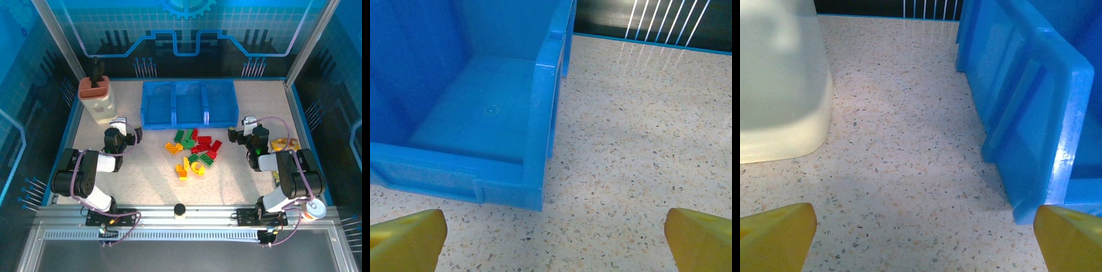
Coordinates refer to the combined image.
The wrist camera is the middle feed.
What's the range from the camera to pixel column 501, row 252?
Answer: 15.2 centimetres.
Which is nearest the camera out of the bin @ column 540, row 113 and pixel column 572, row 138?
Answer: The bin @ column 540, row 113.
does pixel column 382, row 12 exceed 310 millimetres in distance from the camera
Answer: Nope.
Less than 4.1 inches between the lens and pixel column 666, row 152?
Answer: Nope.
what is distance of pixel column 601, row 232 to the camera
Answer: 16.4 centimetres.
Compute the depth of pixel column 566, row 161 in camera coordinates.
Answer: 20.7 centimetres.
